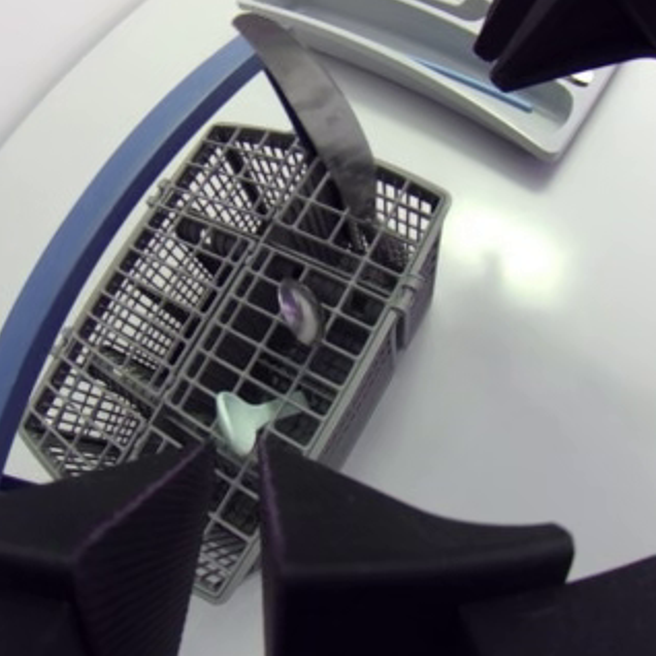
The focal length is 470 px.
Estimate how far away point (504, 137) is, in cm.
32.9
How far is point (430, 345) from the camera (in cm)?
30.3
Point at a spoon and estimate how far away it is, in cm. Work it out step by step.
Location: (298, 306)
Edge pixels: (284, 281), (314, 342)
Apparent span = sqrt((314 - 284)^2 + (342 - 281)^2) = 68 px
Real span: about 2.6 cm
Depth = focal length * real span / apparent span = 470 * 2.6 / 68 = 18.0 cm
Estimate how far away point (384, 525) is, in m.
0.053
